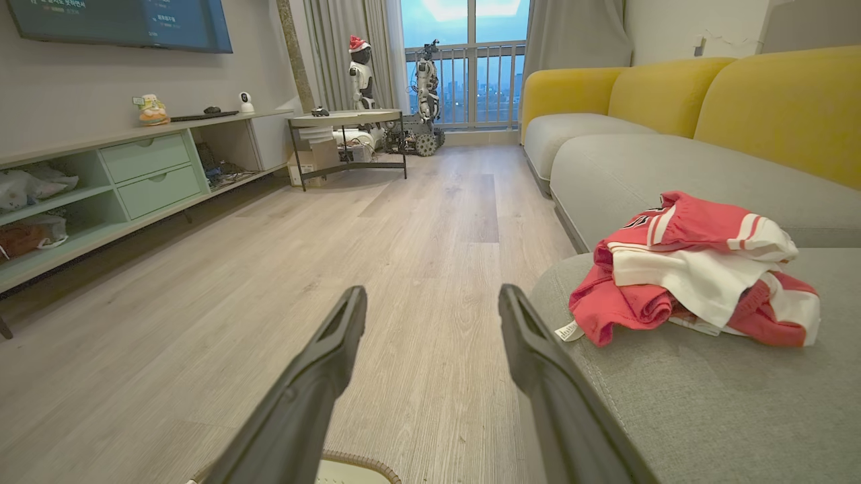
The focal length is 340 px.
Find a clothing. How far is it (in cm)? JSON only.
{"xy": [691, 261], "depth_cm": 31.6}
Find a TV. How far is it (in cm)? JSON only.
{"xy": [159, 24], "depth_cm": 185.8}
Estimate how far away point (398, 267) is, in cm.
127.7
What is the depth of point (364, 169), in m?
2.855
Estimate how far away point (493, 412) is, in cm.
69.2
